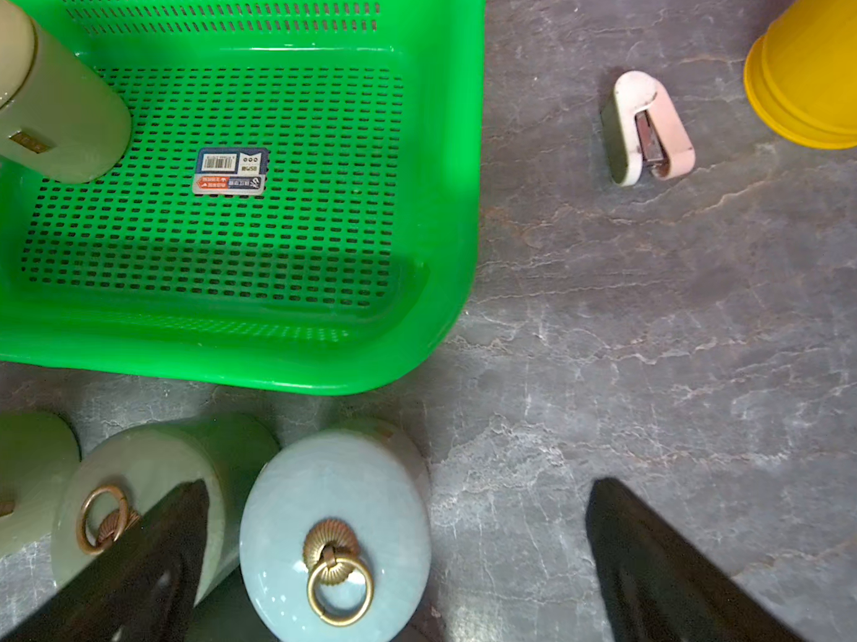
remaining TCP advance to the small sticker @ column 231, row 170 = 24.5 cm
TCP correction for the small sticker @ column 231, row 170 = left 12.1 cm and up 1.2 cm
